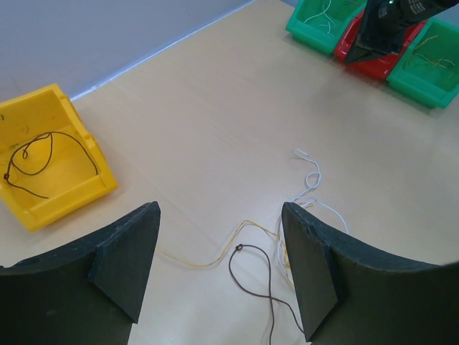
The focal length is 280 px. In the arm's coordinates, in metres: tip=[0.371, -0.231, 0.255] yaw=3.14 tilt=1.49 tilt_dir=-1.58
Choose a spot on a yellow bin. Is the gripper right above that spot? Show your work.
Yellow bin: at (54, 170)
Where the gripper would land: (217, 299)
Error right in the image ≈ -0.247 m
Error up in the image ≈ 0.175 m
Image right, in the arm's axes = (cos(yaw), sin(yaw)) = (cos(3.14), sin(3.14)) = (-1.000, 0.002)
Image up, in the arm's axes = (-sin(yaw), cos(yaw)) = (-0.002, -1.000)
Move = error right × image right + error up × image up = -0.247 × (-1.000, 0.002) + 0.175 × (-0.002, -1.000) = (0.247, -0.175) m
Goal = tip + move = (0.371, -0.231) + (0.247, -0.175) = (0.618, -0.406) m
Distance to move = √(0.247² + (-0.175)²) = 0.303 m
Lined up (within 0.02 m)? 0.303 ≥ 0.02, so no
